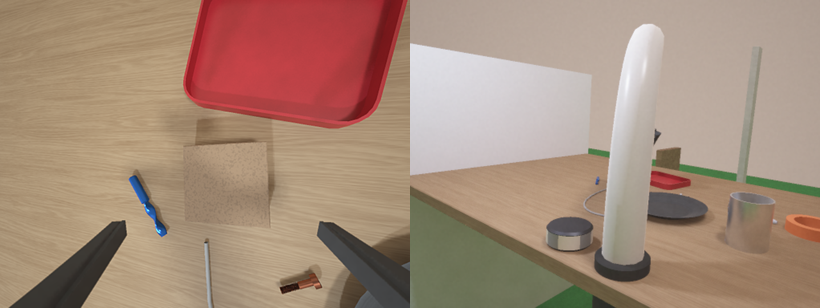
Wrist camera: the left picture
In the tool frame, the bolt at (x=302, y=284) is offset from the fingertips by 3.2 inches right, 3.8 inches down and 1.9 inches forward.
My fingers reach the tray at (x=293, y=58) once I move 3.2 inches right, 4.3 inches up and 4.4 inches forward.
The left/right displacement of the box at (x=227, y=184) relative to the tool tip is 0.5 inches right.
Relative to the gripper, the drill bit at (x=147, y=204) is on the left.
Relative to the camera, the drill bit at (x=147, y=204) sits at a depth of 7.9 inches.
